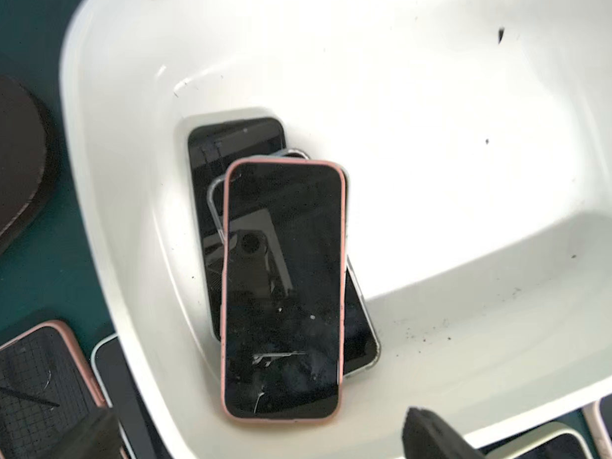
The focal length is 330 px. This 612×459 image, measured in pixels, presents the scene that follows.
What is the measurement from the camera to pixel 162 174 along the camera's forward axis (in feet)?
0.749

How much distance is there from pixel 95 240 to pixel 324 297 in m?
0.130

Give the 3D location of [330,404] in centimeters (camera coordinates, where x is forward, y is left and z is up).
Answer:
(20.1, -1.3, -9.9)

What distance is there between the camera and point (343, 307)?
0.685ft

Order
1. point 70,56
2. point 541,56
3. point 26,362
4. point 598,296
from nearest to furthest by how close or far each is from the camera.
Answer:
1. point 70,56
2. point 26,362
3. point 598,296
4. point 541,56

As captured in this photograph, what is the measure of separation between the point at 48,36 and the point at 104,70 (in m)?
0.104

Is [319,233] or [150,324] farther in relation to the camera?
[319,233]

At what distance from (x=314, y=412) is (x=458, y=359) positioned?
0.115 meters

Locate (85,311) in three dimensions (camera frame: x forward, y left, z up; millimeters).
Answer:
(218, 159, -55)

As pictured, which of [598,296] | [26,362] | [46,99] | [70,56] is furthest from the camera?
[598,296]

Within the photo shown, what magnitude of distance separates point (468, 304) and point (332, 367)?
0.399ft

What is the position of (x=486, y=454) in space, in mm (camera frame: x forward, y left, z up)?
(253, -127, -152)

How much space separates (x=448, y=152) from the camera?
270 millimetres

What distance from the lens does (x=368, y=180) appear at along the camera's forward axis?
0.257 m

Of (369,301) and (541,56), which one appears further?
(541,56)

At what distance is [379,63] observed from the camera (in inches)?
10.50

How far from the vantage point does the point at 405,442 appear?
96mm

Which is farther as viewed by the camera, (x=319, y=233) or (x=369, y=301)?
(x=369, y=301)

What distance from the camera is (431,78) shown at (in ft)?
0.894

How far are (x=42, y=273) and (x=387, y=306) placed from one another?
25.1 centimetres

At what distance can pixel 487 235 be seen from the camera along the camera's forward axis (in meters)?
0.270

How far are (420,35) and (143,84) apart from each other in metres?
0.209

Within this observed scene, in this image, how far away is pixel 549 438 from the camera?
26.0cm
